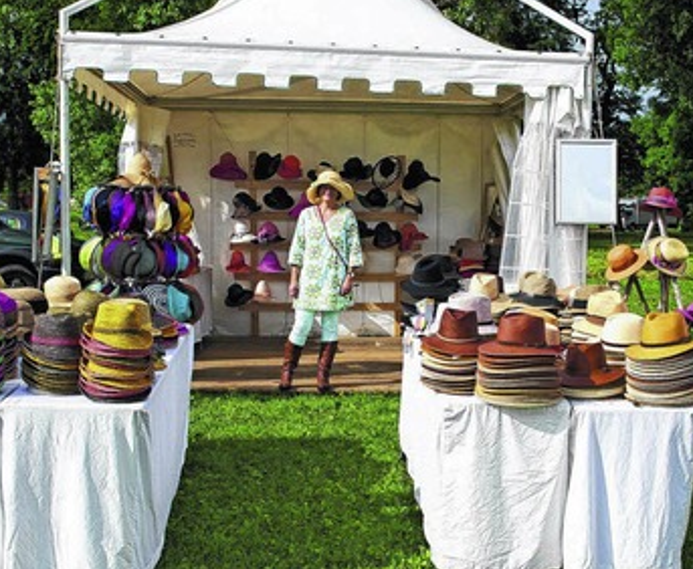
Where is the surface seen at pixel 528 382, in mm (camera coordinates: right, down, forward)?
(735, 396, 4460)

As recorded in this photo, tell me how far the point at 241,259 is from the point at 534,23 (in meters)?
18.8

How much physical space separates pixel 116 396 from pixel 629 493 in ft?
6.84

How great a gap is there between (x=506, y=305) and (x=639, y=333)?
1628 mm

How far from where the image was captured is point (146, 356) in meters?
4.47

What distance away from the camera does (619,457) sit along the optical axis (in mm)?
4471

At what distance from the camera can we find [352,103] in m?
11.2

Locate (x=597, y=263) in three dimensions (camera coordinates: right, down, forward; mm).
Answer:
(5483, -470, 24096)

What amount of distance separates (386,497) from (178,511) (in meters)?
1.06

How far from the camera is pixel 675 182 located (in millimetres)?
34057

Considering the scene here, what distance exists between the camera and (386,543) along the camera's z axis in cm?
509

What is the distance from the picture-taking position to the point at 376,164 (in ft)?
37.0

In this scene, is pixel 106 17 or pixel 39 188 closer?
pixel 39 188

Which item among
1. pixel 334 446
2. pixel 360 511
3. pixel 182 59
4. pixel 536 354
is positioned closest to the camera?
pixel 536 354

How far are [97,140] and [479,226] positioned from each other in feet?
49.8

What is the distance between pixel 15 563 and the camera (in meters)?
4.38

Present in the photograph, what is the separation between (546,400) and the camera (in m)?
4.47

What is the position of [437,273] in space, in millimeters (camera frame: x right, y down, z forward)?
(608, -73, 7435)

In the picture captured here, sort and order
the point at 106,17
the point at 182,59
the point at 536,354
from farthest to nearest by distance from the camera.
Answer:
the point at 106,17, the point at 182,59, the point at 536,354

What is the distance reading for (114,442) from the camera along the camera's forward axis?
4371mm

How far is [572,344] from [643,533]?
0.88 meters

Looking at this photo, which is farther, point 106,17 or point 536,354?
point 106,17

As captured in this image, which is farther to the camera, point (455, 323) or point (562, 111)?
point (562, 111)
